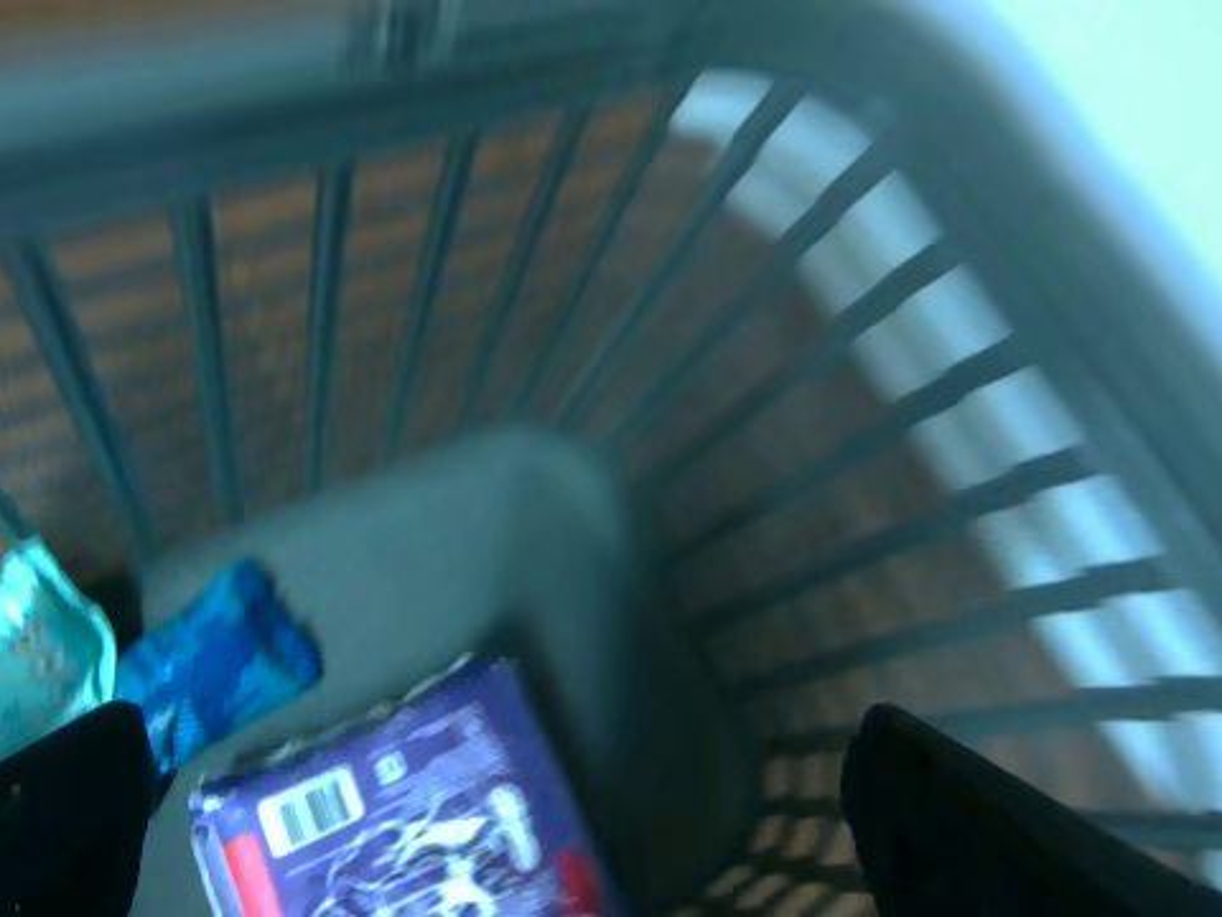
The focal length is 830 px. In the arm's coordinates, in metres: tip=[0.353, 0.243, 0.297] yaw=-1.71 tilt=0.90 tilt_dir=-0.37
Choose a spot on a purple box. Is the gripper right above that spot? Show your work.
Purple box: at (413, 818)
Spot straight below the gripper: (313, 797)
Offset right in the picture ≈ 0.035 m
Offset up in the picture ≈ -0.006 m
Picture right, in the arm's axes = (cos(yaw), sin(yaw)) = (cos(-1.71), sin(-1.71)) = (-0.139, -0.990)
Picture up, in the arm's axes = (-sin(yaw), cos(yaw)) = (0.990, -0.139)
Move = offset right · picture right + offset up · picture up = 0.035 · (-0.139, -0.990) + (-0.006) · (0.990, -0.139) = (-0.011, -0.034) m
Goal = tip + move = (0.353, 0.243) + (-0.011, -0.034) = (0.342, 0.209) m
Length of the move = √((-0.011)² + (-0.034)²) = 0.036 m
Lined up (within 0.02 m)? 0.036 ≥ 0.02, so no
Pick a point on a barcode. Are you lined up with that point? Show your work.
Barcode: at (316, 806)
Spot straight below the gripper: (313, 797)
Offset right in the picture ≈ 0.001 m
Offset up in the picture ≈ -0.003 m
Picture right, in the arm's axes = (cos(yaw), sin(yaw)) = (cos(-1.71), sin(-1.71)) = (-0.139, -0.990)
Picture up, in the arm's axes = (-sin(yaw), cos(yaw)) = (0.990, -0.139)
Move = offset right · picture right + offset up · picture up = 0.001 · (-0.139, -0.990) + (-0.003) · (0.990, -0.139) = (-0.003, -0.001) m
Goal = tip + move = (0.353, 0.243) + (-0.003, -0.001) = (0.350, 0.242) m
Length of the move = √((-0.003)² + (-0.001)²) = 0.003 m
Lined up (within 0.02 m)? 0.003 < 0.02, so yes
